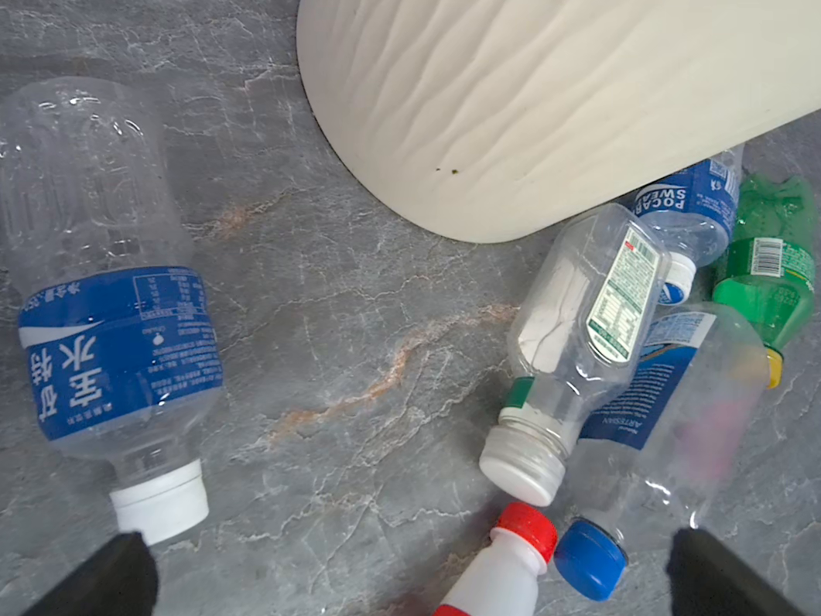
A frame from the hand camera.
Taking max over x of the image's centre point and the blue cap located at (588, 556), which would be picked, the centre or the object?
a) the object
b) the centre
a)
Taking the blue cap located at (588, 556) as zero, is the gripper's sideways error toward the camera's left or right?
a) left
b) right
a)
